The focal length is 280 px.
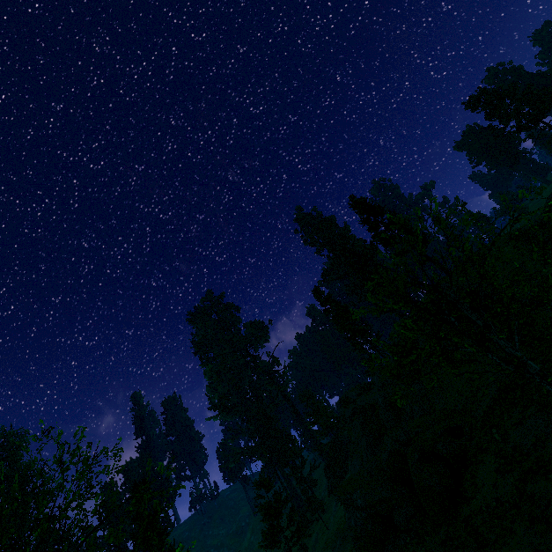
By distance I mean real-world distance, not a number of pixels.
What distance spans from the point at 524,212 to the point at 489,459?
214 ft

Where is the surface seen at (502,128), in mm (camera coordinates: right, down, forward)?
(36860, -23990, 46179)

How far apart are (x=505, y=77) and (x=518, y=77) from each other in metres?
2.88

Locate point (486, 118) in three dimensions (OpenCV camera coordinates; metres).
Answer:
(35.67, -26.76, 48.02)

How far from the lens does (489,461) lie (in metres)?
15.6

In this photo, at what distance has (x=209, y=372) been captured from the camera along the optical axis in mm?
70274

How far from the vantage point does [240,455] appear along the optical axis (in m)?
71.9

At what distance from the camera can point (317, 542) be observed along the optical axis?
159ft

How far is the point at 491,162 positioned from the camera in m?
74.2

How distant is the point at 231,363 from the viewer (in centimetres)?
6912

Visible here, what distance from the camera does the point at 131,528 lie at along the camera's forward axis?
240 ft

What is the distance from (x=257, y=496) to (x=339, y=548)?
37.9 ft

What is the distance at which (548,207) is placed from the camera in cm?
2261

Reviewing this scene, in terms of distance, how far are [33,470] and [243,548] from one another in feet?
192

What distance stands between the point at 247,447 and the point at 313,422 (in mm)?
25242

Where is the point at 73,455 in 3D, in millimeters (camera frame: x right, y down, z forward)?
(-9800, 8676, 13573)

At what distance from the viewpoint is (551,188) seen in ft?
202
